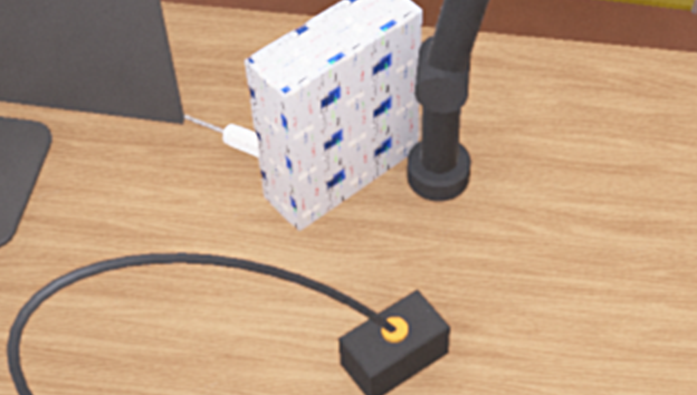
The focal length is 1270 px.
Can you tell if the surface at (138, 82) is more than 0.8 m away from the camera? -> Yes
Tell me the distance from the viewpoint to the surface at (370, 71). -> About 1.25 m
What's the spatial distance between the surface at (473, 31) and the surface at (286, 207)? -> About 0.29 m
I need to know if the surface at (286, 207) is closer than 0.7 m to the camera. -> No
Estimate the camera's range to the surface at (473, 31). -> About 1.18 m
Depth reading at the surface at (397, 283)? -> About 1.31 m
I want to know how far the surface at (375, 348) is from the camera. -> About 1.20 m
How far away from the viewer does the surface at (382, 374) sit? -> About 1.20 m
